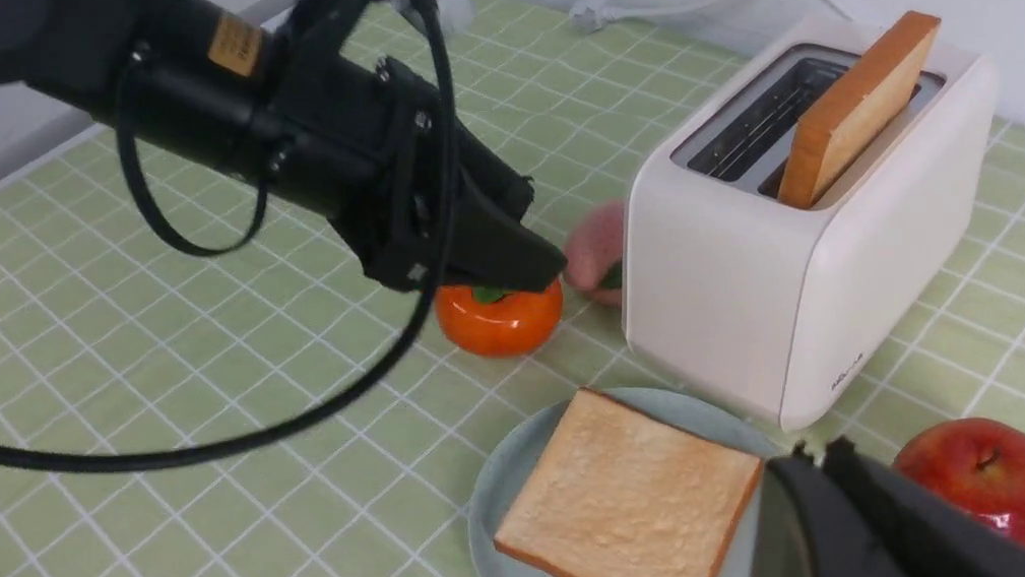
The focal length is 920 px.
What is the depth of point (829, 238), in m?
0.449
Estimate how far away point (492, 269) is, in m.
0.400
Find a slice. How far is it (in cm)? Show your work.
Pixel: (622, 520)
Edges: (539, 459), (726, 552)
Apparent span = √((726 - 539)² + (552 - 459)²) = 209 px
Actual span ≈ 11.5 cm
Depth = focal length × actual span / apparent span = 920 × 11.5 / 209 = 50.6 cm
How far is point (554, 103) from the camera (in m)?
0.881
